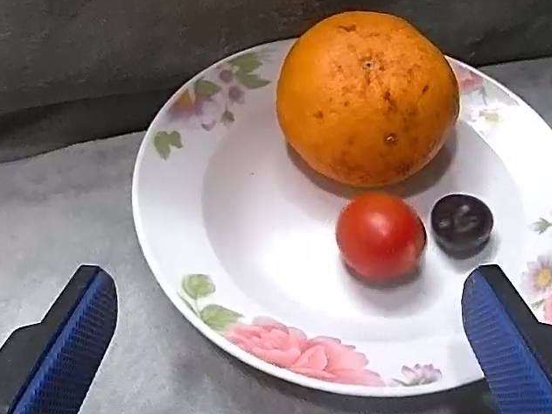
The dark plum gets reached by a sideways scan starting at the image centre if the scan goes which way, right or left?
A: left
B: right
B
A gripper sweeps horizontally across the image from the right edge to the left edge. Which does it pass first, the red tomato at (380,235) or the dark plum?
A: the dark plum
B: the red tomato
A
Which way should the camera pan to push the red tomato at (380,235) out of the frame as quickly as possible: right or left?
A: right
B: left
B
